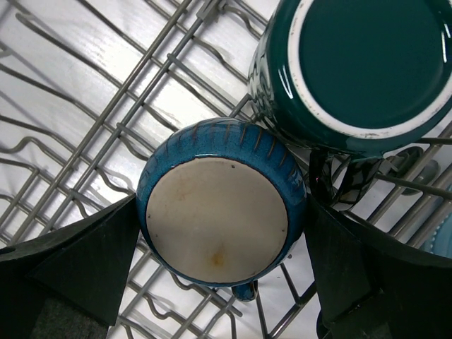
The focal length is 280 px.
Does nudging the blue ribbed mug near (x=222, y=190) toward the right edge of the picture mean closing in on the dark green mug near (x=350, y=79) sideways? yes
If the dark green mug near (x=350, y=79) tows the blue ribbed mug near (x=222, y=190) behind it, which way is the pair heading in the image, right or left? right
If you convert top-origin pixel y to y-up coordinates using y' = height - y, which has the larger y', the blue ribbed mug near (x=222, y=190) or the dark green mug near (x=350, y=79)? the dark green mug
